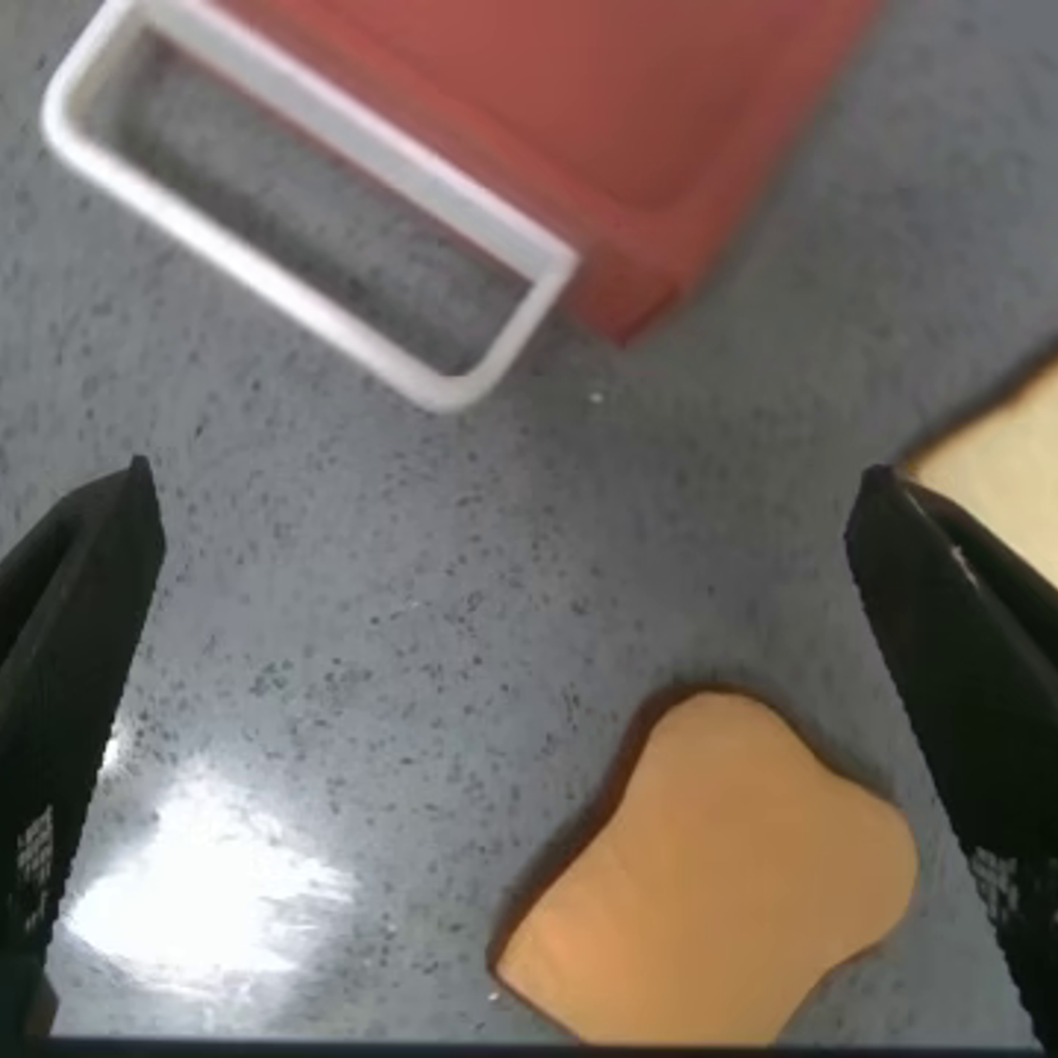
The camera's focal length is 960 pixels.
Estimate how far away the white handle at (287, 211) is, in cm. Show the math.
True span ≈ 5.6 cm
Edge pixels: (240, 281), (360, 106)
Apparent span = √((360 - 240)² + (281 - 106)²) = 212 px
Depth = focal length · true span / apparent span = 960 · 5.6 / 212 = 25.4 cm
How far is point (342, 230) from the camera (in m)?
0.308
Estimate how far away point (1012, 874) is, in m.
0.090
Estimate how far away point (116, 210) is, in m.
0.305
